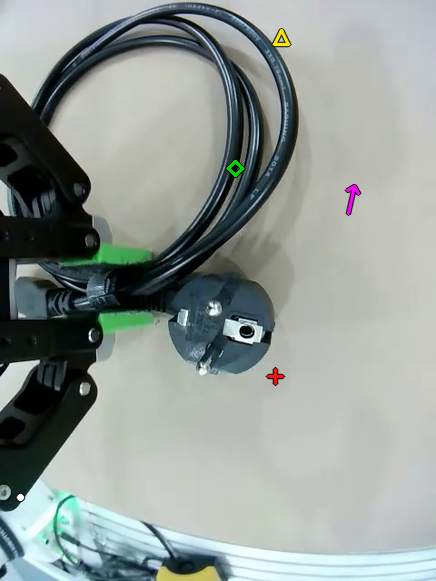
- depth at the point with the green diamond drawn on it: 13 cm
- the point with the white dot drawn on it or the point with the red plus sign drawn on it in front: the point with the white dot drawn on it
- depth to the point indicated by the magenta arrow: 12 cm
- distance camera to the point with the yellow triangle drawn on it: 12 cm
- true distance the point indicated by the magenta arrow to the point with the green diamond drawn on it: 5 cm
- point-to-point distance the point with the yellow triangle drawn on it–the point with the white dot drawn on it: 20 cm
